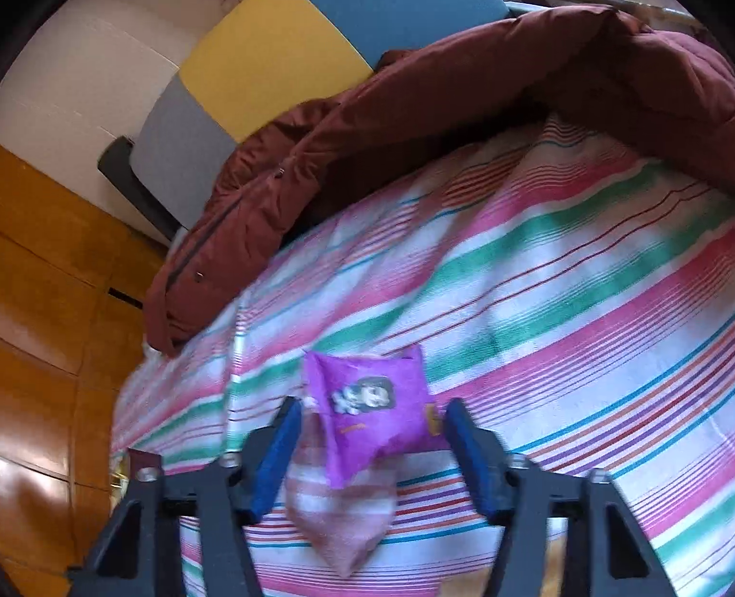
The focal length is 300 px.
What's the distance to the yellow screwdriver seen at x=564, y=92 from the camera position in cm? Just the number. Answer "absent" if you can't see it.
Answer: absent
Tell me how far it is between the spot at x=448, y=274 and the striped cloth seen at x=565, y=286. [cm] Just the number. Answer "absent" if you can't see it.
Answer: 6.3
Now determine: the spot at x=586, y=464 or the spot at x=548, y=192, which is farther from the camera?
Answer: spot at x=548, y=192
